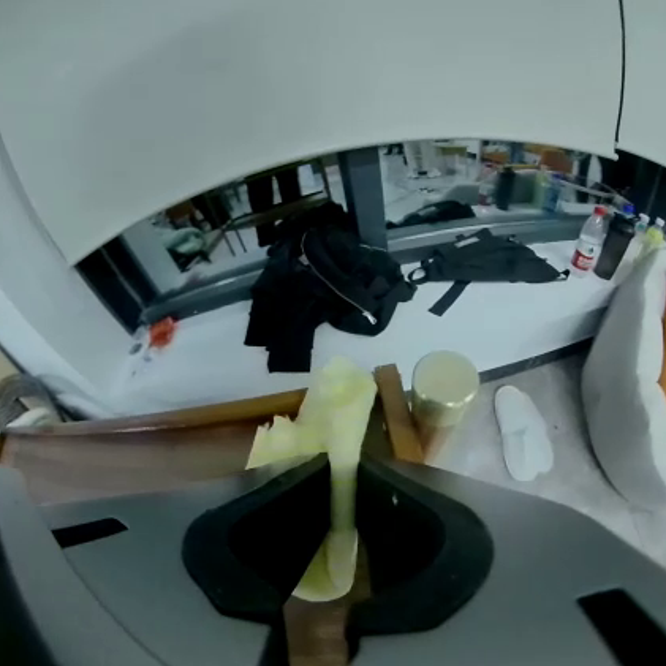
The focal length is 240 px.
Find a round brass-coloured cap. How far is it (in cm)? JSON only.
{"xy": [442, 386], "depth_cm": 8.1}
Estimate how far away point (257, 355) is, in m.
0.590
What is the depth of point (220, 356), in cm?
60.9
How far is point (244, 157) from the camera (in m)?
0.406
